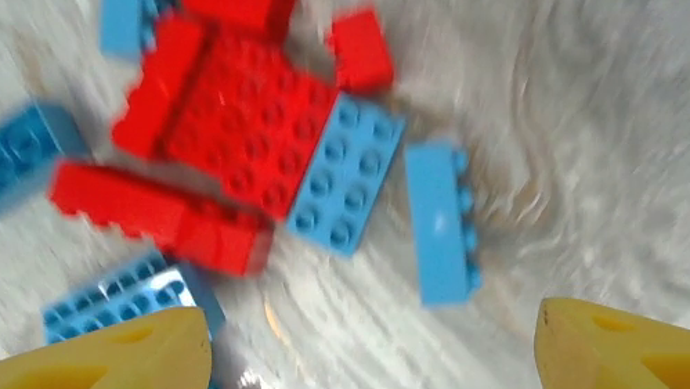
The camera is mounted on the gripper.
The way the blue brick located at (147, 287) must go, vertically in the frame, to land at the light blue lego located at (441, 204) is up.
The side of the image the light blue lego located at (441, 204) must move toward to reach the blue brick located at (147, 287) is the left.
